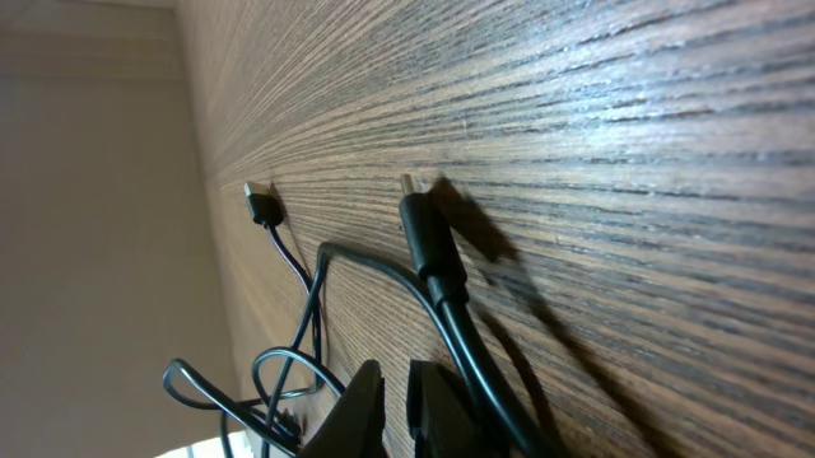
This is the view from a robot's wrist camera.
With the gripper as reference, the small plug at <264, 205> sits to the left.
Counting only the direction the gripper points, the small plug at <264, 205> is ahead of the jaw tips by 4.4 inches.
